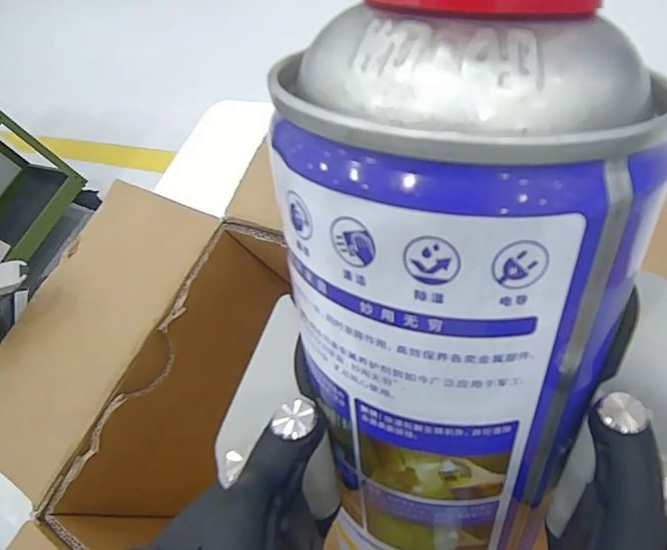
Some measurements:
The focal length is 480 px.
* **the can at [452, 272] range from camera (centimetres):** 6.0
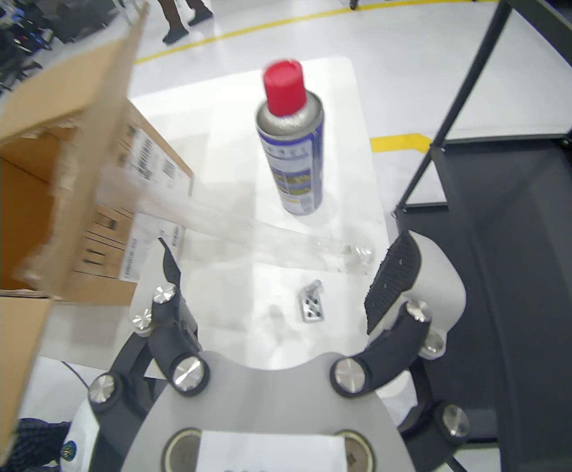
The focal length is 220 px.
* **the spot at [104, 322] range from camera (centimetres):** 32.5
